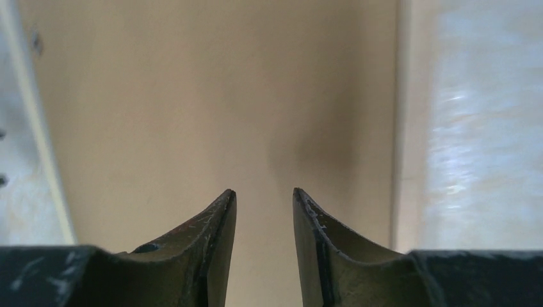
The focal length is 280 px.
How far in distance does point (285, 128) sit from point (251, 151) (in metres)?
0.03

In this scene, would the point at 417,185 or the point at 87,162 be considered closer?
the point at 417,185

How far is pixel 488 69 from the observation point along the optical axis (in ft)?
0.47

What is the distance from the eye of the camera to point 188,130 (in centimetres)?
22.3

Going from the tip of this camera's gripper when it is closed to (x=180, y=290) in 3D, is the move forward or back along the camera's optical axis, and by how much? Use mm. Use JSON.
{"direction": "back", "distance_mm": 93}

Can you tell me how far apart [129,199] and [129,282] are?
258 mm

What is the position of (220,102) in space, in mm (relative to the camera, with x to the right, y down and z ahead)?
(-38, -39, 207)

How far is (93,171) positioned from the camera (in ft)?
0.91

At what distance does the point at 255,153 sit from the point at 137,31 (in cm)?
13.4

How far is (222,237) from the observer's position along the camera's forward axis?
0.10 m

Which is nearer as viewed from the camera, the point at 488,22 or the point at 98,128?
the point at 488,22

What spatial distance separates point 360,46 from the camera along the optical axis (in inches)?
6.43

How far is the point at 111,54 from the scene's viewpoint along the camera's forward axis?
0.23 m

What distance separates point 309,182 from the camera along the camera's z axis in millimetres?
198

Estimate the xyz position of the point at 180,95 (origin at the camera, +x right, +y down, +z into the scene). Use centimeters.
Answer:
(-7.1, -4.7, 21.7)

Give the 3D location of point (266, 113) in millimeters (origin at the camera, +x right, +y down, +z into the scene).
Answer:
(-4, -30, 196)

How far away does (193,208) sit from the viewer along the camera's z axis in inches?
9.58

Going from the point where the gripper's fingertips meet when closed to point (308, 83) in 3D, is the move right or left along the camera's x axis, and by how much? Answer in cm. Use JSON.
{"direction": "right", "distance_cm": 2.8}

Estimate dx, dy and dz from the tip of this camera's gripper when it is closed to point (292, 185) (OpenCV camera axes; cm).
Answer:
(1.9, 0.2, 5.4)

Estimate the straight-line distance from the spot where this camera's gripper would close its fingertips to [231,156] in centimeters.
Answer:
7.4

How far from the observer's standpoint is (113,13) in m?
0.22

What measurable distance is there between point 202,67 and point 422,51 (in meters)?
0.14

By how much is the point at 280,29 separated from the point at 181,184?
0.15 meters

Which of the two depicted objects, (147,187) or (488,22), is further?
(147,187)

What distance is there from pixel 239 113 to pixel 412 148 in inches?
4.64

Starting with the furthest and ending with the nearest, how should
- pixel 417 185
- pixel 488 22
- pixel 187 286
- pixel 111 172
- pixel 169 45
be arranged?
pixel 111 172, pixel 169 45, pixel 417 185, pixel 488 22, pixel 187 286

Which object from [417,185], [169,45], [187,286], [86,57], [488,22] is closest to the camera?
[187,286]
